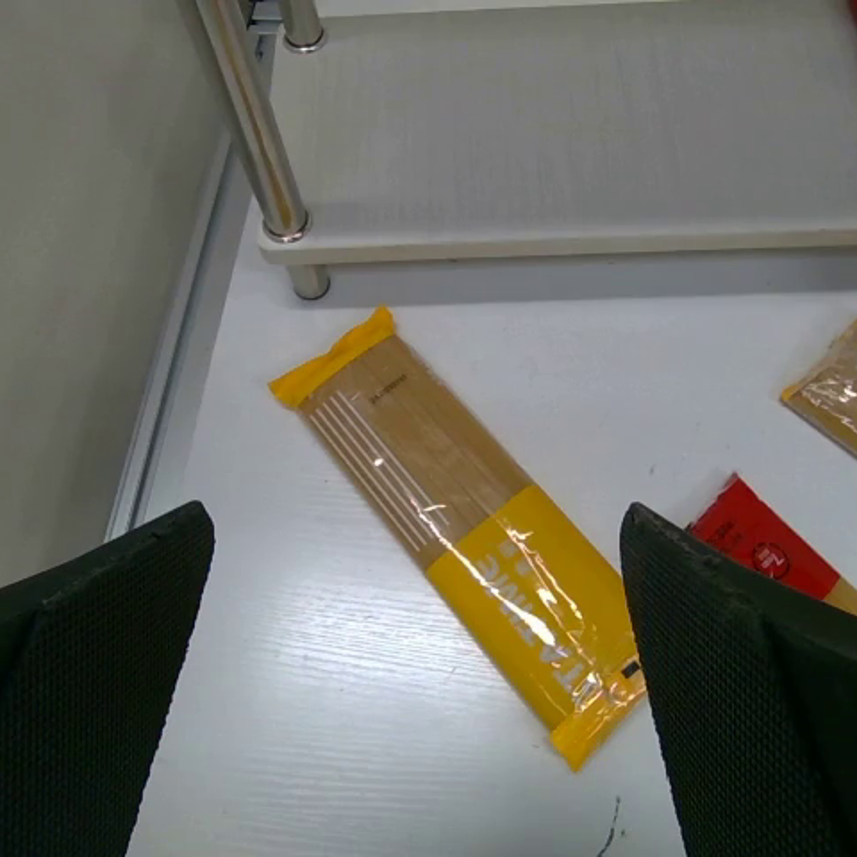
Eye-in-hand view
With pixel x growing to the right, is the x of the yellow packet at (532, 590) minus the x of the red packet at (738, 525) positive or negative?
Negative.
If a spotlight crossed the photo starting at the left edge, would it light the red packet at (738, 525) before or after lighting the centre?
After.
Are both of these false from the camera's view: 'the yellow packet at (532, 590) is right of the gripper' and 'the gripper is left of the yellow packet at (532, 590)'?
No.
